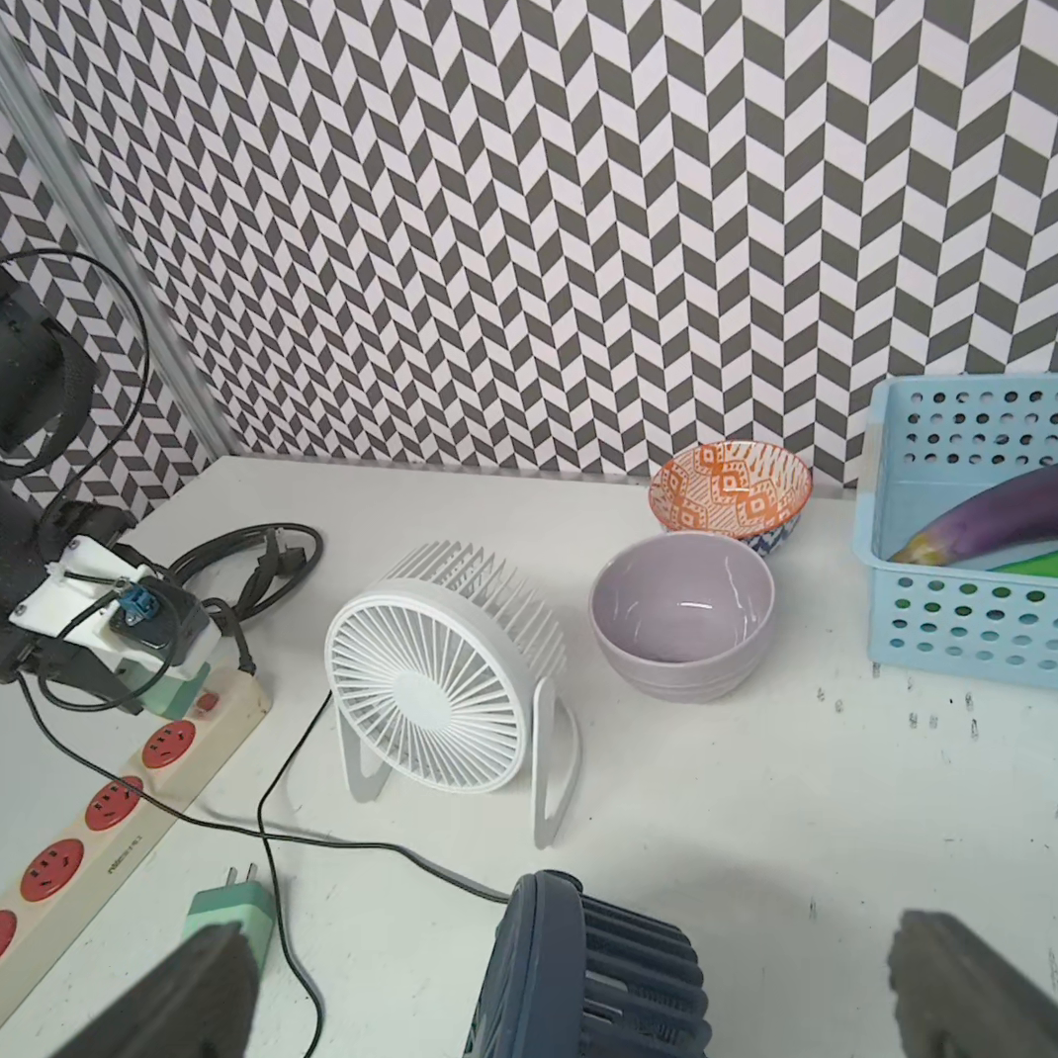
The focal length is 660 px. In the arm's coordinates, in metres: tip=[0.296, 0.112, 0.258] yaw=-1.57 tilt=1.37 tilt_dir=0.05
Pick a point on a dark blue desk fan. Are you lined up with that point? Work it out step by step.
Dark blue desk fan: at (592, 1011)
Going straight down, the gripper lands: below the image
Offset right in the image ≈ -0.007 m
Offset up in the image ≈ 0.034 m
Image right, in the arm's axes = (cos(yaw), sin(yaw)) = (cos(-1.57), sin(-1.57)) = (0.001, -1.000)
Image up, in the arm's axes = (-sin(yaw), cos(yaw)) = (1.000, 0.001)
Move = offset right × image right + offset up × image up = -0.007 × (0.001, -1.000) + 0.034 × (1.000, 0.001) = (0.034, 0.007) m
Target = tip + move = (0.296, 0.112) + (0.034, 0.007) = (0.330, 0.119) m
Distance to move = √(0.034² + 0.007²) = 0.035 m
Lined up (within 0.02 m)? 0.035 ≥ 0.02, so no
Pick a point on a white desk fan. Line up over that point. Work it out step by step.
White desk fan: at (436, 671)
Going straight down, the gripper lands: below the image
Offset right in the image ≈ -0.080 m
Offset up in the image ≈ 0.190 m
Image right, in the arm's axes = (cos(yaw), sin(yaw)) = (cos(-1.57), sin(-1.57)) = (0.001, -1.000)
Image up, in the arm's axes = (-sin(yaw), cos(yaw)) = (1.000, 0.001)
Move = offset right × image right + offset up × image up = -0.080 × (0.001, -1.000) + 0.190 × (1.000, 0.001) = (0.190, 0.080) m
Target = tip + move = (0.296, 0.112) + (0.190, 0.080) = (0.486, 0.192) m
Distance to move = √(0.190² + 0.080²) = 0.206 m
Lined up before the move (within 0.02 m)? 0.206 ≥ 0.02, so no
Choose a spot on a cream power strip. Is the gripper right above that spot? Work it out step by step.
Cream power strip: at (68, 897)
Going straight down, the gripper lands: below the image
Offset right in the image ≈ -0.329 m
Offset up in the image ≈ 0.144 m
Image right, in the arm's axes = (cos(yaw), sin(yaw)) = (cos(-1.57), sin(-1.57)) = (0.001, -1.000)
Image up, in the arm's axes = (-sin(yaw), cos(yaw)) = (1.000, 0.001)
Move = offset right × image right + offset up × image up = -0.329 × (0.001, -1.000) + 0.144 × (1.000, 0.001) = (0.144, 0.329) m
Target = tip + move = (0.296, 0.112) + (0.144, 0.329) = (0.440, 0.441) m
Distance to move = √(0.144² + 0.329²) = 0.359 m
Lined up (within 0.02 m)? 0.359 ≥ 0.02, so no
